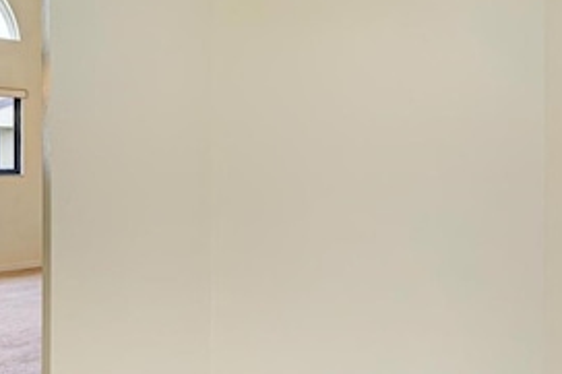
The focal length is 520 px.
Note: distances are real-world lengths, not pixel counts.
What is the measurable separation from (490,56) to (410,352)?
4.82 ft

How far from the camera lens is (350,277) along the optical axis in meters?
2.52

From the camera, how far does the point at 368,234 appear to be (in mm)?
2475

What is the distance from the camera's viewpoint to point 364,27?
240cm

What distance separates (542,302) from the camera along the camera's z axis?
7.63 ft

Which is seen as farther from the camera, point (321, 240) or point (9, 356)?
point (9, 356)

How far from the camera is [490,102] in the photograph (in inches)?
90.6

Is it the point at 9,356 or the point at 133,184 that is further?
the point at 9,356

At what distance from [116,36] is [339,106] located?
101 cm

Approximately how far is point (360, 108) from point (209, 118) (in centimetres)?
73

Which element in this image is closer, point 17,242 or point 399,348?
point 399,348

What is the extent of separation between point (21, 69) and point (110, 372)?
4.79 m

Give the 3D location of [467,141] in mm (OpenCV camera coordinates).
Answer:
(902, -219, 2338)

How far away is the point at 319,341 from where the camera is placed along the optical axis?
2.57 meters

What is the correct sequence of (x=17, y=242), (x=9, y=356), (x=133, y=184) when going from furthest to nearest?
(x=17, y=242)
(x=9, y=356)
(x=133, y=184)

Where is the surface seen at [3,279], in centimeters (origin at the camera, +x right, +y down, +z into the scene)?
(-274, 91, 606)

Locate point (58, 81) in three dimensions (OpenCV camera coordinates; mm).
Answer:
(-840, -429, 2224)

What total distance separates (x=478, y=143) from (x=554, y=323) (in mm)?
914

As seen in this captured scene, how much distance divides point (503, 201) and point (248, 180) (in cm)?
122

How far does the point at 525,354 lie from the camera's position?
2368mm

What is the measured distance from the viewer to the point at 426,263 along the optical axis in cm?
243

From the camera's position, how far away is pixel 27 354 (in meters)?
3.90

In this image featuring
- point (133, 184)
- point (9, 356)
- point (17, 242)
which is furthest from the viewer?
point (17, 242)
